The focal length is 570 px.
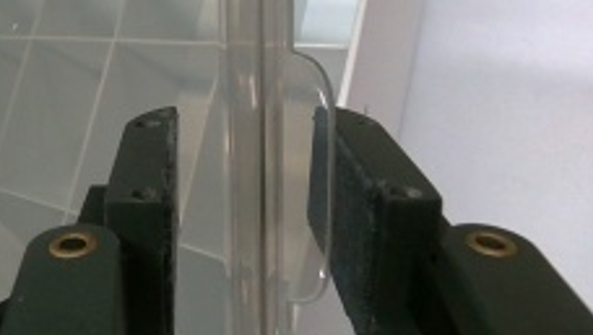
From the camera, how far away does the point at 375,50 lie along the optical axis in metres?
0.188

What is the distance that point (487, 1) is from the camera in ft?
0.774

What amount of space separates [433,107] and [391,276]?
16.6cm

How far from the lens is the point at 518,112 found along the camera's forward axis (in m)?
0.223

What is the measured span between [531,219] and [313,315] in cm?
9.0

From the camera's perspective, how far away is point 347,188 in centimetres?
8.7

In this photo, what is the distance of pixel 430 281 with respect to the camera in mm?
77

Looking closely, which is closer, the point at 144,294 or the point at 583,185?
the point at 144,294

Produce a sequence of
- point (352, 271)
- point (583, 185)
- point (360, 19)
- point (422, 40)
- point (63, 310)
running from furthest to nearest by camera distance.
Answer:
point (422, 40), point (583, 185), point (360, 19), point (352, 271), point (63, 310)

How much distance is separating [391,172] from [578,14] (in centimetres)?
17.5

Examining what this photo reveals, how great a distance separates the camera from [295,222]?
93 mm

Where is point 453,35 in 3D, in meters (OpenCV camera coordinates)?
(0.063, -0.054, 0.239)

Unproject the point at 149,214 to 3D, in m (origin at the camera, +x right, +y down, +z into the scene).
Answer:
(-0.019, 0.006, 0.073)

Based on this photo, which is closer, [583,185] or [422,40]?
[583,185]

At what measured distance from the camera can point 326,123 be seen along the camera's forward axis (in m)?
0.092

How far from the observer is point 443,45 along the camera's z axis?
0.240 metres

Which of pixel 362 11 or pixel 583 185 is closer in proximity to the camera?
pixel 362 11

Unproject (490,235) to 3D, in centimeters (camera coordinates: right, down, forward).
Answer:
(2.5, 0.9, 8.0)

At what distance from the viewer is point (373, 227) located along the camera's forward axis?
3.12 inches

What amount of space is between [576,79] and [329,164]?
6.33 inches

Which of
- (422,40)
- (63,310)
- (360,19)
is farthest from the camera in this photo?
(422,40)
